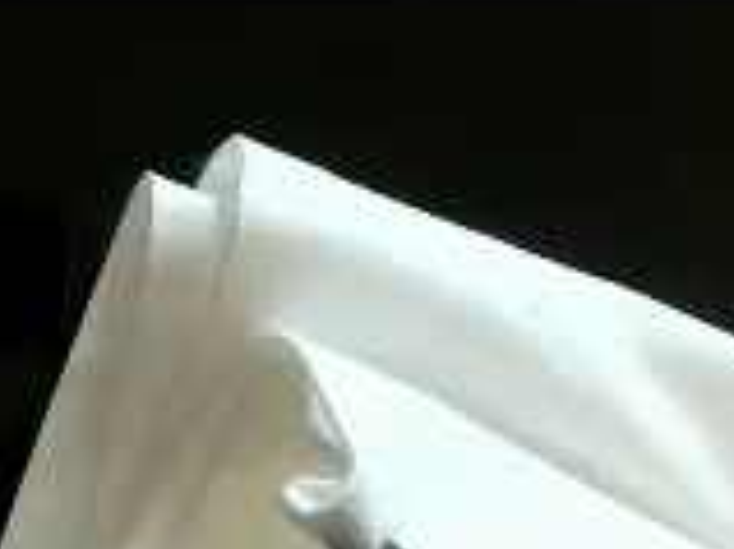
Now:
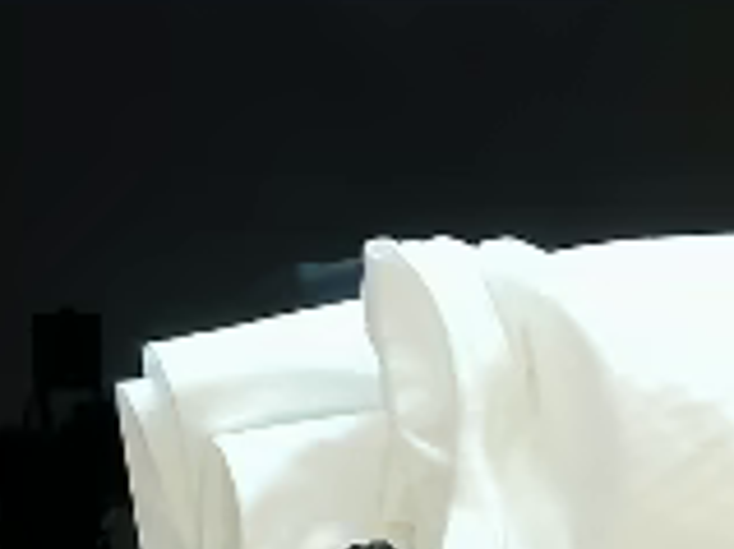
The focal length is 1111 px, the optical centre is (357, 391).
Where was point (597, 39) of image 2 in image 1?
out of view
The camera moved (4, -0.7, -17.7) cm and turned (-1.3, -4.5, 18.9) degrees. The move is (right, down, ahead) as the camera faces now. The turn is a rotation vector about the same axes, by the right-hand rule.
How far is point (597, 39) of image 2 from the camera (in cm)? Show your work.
In image 1: out of view, so can't triangulate
Depth ≈ 41.6 cm
